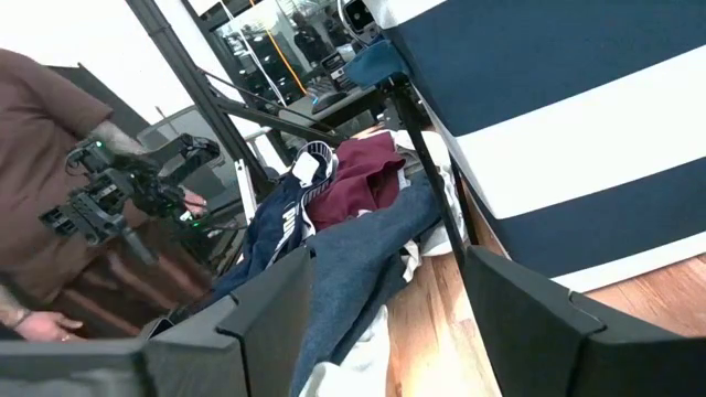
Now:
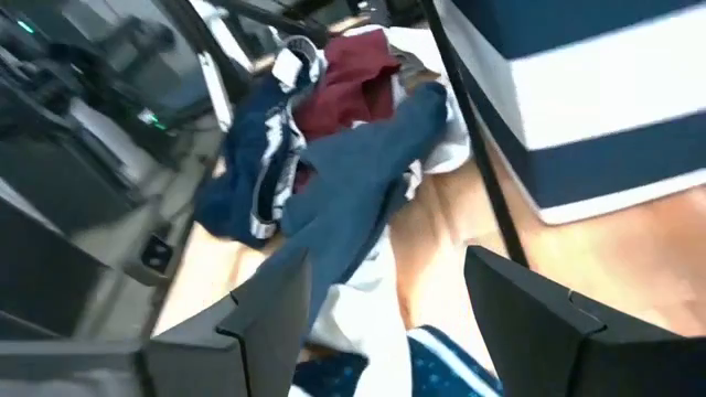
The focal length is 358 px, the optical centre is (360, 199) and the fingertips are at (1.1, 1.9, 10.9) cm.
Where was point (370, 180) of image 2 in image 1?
[363, 258]
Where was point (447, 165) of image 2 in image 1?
[444, 248]
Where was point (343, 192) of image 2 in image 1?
[337, 270]
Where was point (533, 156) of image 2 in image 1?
[502, 224]
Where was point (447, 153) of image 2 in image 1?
[444, 236]
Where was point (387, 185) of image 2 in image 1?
[381, 263]
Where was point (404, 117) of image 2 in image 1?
[400, 202]
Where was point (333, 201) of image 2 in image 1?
[326, 278]
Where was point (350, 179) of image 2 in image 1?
[345, 259]
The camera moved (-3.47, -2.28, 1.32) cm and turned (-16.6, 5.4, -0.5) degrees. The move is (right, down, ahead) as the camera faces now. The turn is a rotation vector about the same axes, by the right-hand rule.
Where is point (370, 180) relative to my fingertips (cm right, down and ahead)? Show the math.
In image 1: (363, 258)
Lens distortion: small
Corrected for the turn = (363, 258) rotated by (16.6, -5.4, 0.5) degrees = (329, 153)
Parallax in x = 329 - 370 = -41 px
Pixels from centre = 329 - 360 = -31 px
Depth = (focal length * move right - pixels from centre * move ahead) / parallax = (358 * (-3.47) - (-31) * 1.32) / (-41) = (-1242.26 - (-40.92)) / (-41) = -1201.34 / (-41) = 29.3 cm
Right of the camera = (x - centre x) * depth / focal length = (370 - 360) * 29.3 / 358 = 0.8 cm
Down from the camera = (y - centre y) * depth / focal length = (180 - 199) * 29.3 / 358 = -1.6 cm
Offset = (right, down, depth) - fingertips = (0.8, -1.6, 29.3) - (1.1, 1.9, 10.9) = (-0.3, -3.5, 18.4) cm
Would closing now pinch that exact spot? no
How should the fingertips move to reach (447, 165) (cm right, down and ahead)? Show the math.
In image 1: (444, 248)
Lens distortion: small
Corrected for the turn = (444, 248) rotated by (16.6, -5.4, 0.5) degrees = (409, 144)
Parallax in x = 409 - 447 = -38 px
Pixels from centre = 409 - 360 = 49 px
Depth = (focal length * move right - pixels from centre * move ahead) / parallax = (358 * (-3.47) - 49 * 1.32) / (-38) = (-1242.26 - 64.68) / (-38) = -1306.94 / (-38) = 34.4 cm
Right of the camera = (x - centre x) * depth / focal length = (447 - 360) * 34.4 / 358 = 8.4 cm
Down from the camera = (y - centre y) * depth / focal length = (165 - 199) * 34.4 / 358 = -3.3 cm
Offset = (right, down, depth) - fingertips = (8.4, -3.3, 34.4) - (1.1, 1.9, 10.9) = (7.3, -5.2, 23.5) cm
Would closing now pinch that exact spot? no
